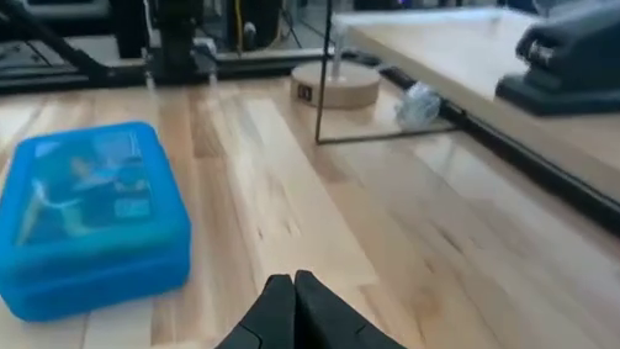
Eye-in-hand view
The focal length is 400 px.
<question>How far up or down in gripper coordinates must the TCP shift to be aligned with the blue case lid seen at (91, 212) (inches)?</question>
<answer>1.6 in down</answer>
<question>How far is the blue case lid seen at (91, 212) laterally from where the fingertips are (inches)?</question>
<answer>5.1 in to the left</answer>
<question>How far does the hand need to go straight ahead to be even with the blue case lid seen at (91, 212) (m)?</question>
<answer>0.185 m</answer>
